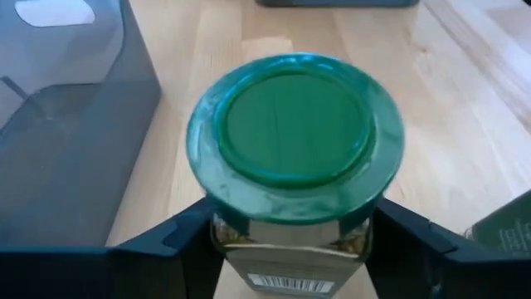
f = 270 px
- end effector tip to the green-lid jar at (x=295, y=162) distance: 2.3 inches
